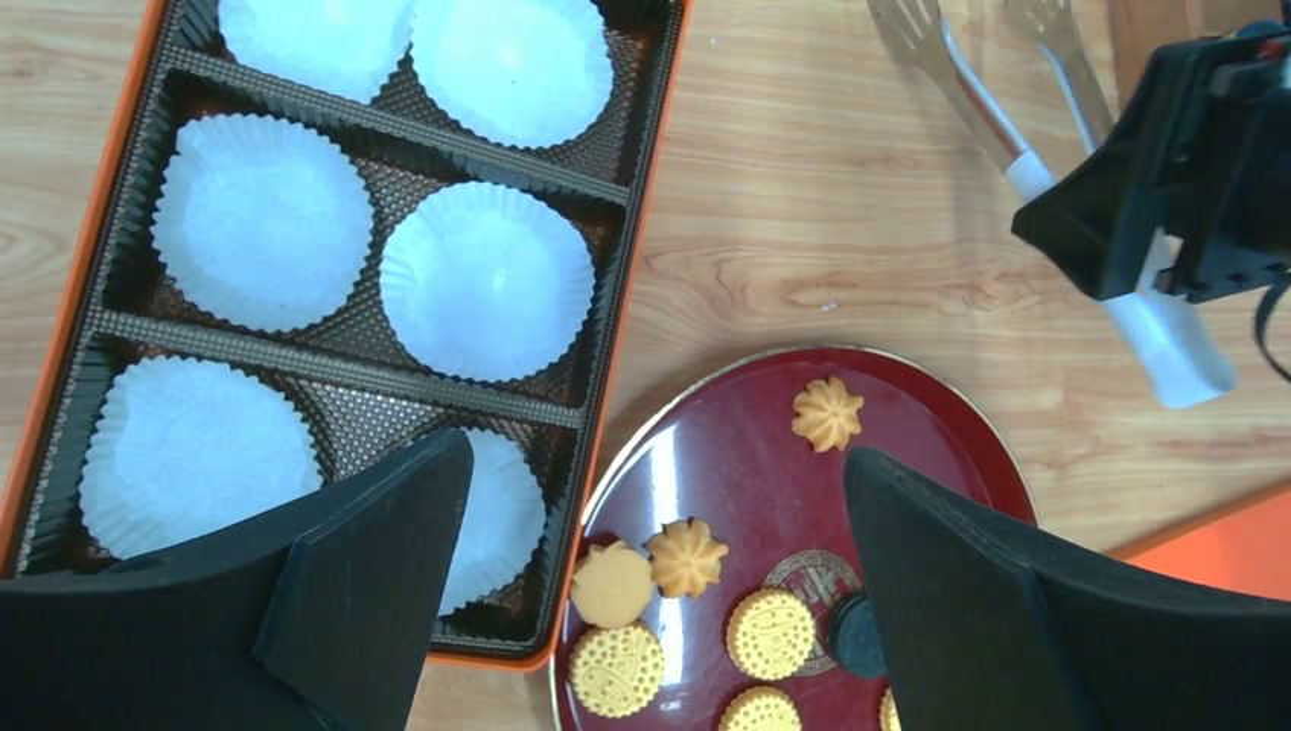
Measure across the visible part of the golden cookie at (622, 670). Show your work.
Physical size ≈ 4.7 cm
Edge pixels: (570, 678), (663, 665)
Size in pixels = √((663 - 570)² + (678 - 665)²) = 94 px
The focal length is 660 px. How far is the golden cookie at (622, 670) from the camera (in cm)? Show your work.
Depth = focal length × physical size / size in pixels = 660 × 4.7 / 94 = 33.0 cm
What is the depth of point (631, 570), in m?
0.325
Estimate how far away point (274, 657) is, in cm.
7.6
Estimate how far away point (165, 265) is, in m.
0.263
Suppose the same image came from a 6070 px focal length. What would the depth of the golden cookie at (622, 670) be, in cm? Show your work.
Depth = focal length × physical size / size in pixels = 6070 × 4.7 / 94 = 303.5 cm
